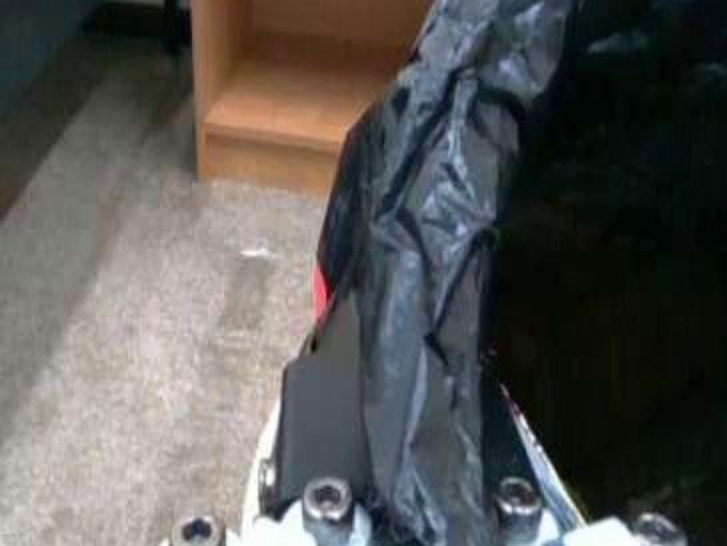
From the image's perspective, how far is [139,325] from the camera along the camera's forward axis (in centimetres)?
71.3

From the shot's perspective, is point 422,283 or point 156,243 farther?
point 156,243

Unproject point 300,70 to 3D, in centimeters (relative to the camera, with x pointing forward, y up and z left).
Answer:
(103.6, 23.6, 10.1)

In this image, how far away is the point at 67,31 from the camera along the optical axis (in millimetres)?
703

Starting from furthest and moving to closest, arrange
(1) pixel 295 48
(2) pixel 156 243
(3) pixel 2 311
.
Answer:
(1) pixel 295 48 > (2) pixel 156 243 > (3) pixel 2 311

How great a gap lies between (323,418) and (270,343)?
62.2 cm

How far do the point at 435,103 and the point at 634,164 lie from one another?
0.375ft

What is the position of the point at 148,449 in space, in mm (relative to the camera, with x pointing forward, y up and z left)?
(599, -126, 205)

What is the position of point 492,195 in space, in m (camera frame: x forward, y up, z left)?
(0.113, 0.010, -0.022)

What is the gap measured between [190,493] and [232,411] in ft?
0.299

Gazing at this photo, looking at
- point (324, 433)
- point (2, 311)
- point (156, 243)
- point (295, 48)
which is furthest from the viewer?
point (295, 48)

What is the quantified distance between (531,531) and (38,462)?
58.8 centimetres

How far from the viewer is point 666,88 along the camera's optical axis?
0.642 feet

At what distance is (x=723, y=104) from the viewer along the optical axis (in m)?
0.199

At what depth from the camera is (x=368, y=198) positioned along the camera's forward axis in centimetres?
11.8

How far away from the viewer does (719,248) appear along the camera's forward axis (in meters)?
0.218

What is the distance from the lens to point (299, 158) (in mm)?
911

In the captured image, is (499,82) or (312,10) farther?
(312,10)

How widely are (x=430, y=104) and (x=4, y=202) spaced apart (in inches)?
34.32

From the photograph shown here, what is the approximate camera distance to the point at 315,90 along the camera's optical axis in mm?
991

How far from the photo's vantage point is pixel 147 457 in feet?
1.950

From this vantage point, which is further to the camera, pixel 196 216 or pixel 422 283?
pixel 196 216
